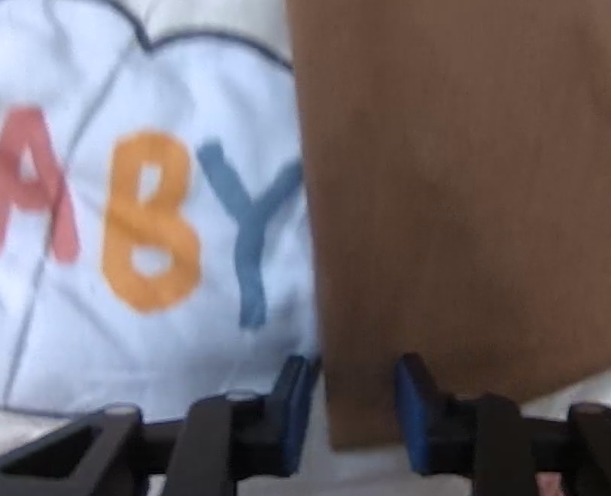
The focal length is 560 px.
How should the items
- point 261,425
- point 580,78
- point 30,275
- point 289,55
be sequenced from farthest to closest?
1. point 580,78
2. point 289,55
3. point 30,275
4. point 261,425

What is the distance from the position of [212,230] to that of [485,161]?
3.38 inches

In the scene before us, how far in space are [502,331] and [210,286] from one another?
93 millimetres

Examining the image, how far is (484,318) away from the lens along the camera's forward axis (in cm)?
16.5

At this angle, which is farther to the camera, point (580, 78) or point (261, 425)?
point (580, 78)

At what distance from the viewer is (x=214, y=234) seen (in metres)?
0.14

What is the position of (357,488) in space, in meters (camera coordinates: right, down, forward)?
(0.015, 0.072, 0.155)

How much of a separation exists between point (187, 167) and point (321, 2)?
2.33 inches

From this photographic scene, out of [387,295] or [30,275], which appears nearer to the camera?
[30,275]

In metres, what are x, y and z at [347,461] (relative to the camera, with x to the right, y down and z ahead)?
(0.011, 0.062, 0.153)

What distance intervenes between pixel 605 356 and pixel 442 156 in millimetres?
106

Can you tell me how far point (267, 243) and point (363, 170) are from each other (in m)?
0.03

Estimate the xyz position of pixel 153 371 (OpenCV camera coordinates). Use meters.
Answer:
(-0.038, 0.031, 0.132)

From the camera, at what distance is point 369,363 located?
0.15 m

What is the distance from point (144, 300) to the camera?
0.429 feet

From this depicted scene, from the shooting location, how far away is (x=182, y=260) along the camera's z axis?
0.13 m

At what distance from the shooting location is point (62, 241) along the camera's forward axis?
0.406 feet

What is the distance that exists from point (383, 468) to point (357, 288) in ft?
0.19

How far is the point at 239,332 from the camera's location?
5.50 inches

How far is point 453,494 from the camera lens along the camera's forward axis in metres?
0.17

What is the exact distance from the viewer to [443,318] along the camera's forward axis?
0.524 feet

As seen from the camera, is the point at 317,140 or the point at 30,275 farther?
the point at 317,140

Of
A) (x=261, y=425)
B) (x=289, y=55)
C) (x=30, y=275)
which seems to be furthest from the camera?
(x=289, y=55)
